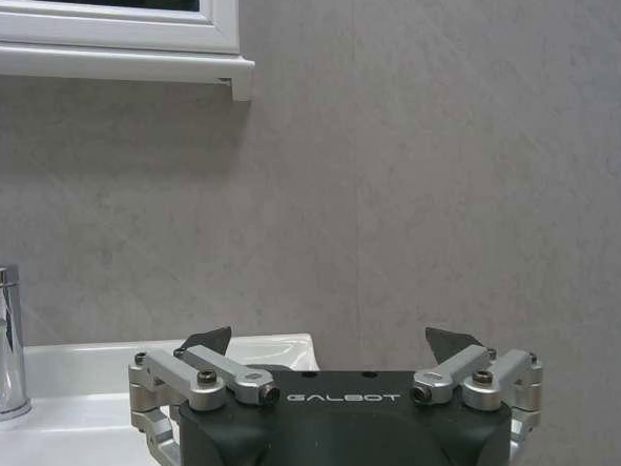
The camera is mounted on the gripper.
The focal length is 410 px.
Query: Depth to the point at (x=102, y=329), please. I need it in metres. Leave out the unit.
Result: 0.603
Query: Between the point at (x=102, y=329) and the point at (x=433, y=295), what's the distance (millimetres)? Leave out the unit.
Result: 527
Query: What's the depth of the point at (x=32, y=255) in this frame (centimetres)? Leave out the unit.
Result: 58.6
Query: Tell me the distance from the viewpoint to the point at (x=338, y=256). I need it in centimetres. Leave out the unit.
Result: 66.8
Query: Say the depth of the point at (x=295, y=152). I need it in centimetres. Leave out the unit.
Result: 65.4
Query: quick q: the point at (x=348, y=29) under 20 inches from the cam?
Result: No
